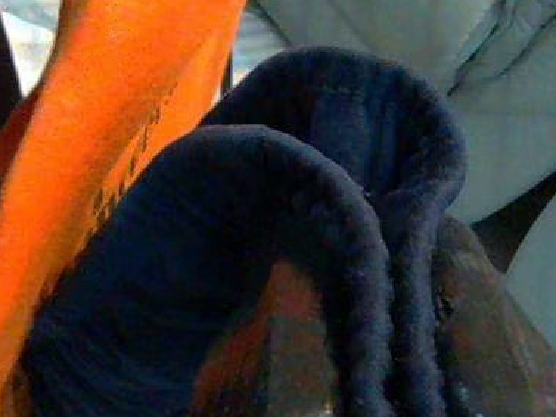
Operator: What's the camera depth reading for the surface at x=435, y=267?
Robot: Close to 71 mm.
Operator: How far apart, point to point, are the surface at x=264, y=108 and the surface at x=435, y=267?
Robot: I get 43 mm.
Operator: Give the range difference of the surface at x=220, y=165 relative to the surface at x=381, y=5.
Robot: Depth difference is -822 mm.
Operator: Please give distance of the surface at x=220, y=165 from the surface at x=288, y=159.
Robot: It's about 15 mm.
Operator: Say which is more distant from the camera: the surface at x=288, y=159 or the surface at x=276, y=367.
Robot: The surface at x=288, y=159, I'd say.
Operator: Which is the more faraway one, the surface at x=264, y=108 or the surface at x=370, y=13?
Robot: The surface at x=370, y=13 is further.
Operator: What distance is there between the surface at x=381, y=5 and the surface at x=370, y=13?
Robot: I'd say 30 mm.
